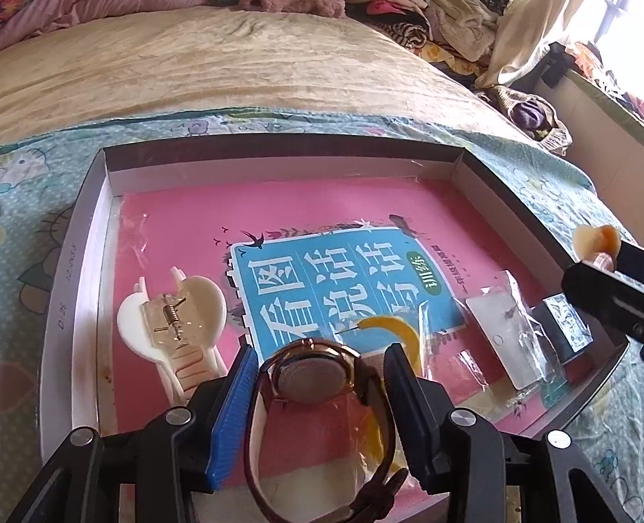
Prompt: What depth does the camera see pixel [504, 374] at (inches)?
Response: 6.2

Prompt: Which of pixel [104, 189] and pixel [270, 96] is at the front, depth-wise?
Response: pixel [104, 189]

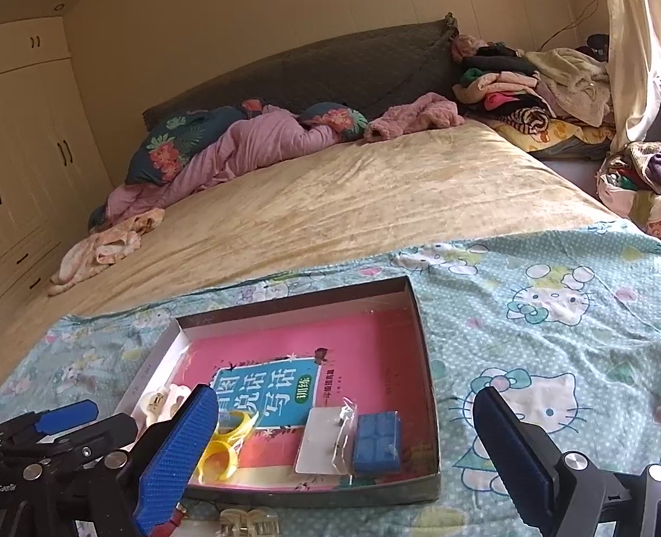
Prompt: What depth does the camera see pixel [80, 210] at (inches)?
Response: 83.4

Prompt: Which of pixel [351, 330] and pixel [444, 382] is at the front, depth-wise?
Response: pixel [444, 382]

